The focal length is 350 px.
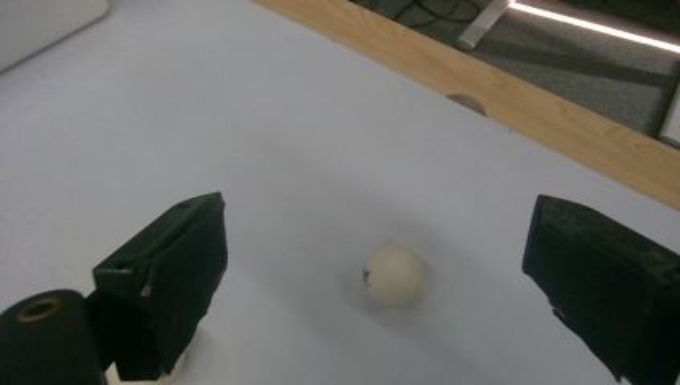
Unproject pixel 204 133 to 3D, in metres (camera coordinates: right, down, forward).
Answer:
(-0.118, -0.051, 0.305)

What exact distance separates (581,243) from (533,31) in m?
1.688

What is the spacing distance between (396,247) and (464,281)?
0.065m

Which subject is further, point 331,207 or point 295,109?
point 295,109

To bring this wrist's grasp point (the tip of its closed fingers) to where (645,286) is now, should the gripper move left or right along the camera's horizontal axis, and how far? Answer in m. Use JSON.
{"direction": "right", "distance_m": 0.044}

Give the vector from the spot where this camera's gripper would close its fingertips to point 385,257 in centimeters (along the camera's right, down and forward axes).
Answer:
(2.0, 3.5, 10.9)

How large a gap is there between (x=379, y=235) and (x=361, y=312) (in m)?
0.059

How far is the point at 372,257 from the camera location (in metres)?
0.226

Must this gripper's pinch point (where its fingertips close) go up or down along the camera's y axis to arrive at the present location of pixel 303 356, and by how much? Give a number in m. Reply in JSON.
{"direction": "down", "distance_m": 0.099}

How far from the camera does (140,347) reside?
0.200 ft

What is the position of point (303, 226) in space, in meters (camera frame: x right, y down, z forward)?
(-0.027, 0.027, 0.267)

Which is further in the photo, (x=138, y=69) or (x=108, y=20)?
(x=108, y=20)

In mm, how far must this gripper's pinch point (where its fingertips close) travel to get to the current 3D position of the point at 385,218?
164

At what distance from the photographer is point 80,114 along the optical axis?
308mm

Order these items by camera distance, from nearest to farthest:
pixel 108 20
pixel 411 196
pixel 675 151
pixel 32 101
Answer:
pixel 411 196 → pixel 32 101 → pixel 675 151 → pixel 108 20

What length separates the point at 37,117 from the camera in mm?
304

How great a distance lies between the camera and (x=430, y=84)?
0.370 m

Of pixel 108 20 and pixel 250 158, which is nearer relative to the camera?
pixel 250 158

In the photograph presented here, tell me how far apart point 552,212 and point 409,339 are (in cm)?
17.7

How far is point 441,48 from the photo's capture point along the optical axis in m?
0.405

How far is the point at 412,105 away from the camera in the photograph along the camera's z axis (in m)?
0.334

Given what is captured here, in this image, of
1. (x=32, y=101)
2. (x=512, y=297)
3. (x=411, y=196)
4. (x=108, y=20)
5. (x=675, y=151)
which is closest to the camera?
(x=512, y=297)

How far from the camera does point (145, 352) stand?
62mm

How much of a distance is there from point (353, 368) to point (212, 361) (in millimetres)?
89

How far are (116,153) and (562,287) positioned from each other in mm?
323

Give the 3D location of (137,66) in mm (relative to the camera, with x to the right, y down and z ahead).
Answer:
(-199, -123, 340)

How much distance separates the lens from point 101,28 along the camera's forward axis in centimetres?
36.5
